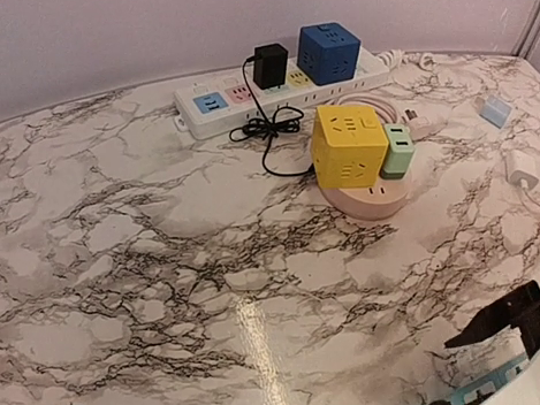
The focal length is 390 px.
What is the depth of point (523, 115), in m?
0.532
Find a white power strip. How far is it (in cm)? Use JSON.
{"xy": [215, 107], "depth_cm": 44.1}
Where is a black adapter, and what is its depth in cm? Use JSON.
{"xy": [271, 65], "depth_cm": 43.8}
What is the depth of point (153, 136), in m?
0.455
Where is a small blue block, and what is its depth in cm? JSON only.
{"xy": [493, 111], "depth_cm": 49.2}
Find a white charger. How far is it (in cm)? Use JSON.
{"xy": [522, 168], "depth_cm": 41.9}
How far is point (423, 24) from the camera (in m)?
0.587
